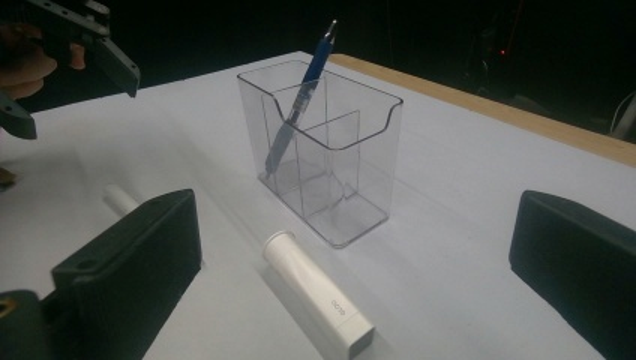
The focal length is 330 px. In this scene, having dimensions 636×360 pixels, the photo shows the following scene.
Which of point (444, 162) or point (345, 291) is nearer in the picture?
point (345, 291)

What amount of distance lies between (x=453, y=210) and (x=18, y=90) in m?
0.376

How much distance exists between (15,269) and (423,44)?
1.712 metres

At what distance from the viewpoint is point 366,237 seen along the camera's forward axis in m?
0.252

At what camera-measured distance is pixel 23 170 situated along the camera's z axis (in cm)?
34.9

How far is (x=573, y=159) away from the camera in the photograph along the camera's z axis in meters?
0.326

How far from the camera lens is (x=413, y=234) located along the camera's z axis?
252mm

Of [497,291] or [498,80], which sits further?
[498,80]

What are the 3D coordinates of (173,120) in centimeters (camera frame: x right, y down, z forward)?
(-19.4, -7.9, 43.6)

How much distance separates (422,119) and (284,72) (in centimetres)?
20.4

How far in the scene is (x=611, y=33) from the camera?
1482 mm

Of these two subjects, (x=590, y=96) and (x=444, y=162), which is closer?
(x=444, y=162)

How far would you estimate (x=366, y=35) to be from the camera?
1406 mm

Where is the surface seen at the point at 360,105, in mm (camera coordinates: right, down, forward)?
(32, -55, 244)

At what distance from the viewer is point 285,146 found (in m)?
0.239

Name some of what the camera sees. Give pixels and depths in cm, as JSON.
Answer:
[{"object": "tube", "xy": [320, 300], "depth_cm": 18.5}]

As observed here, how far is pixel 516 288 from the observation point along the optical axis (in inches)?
8.25

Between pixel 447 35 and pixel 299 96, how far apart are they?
1.586 m
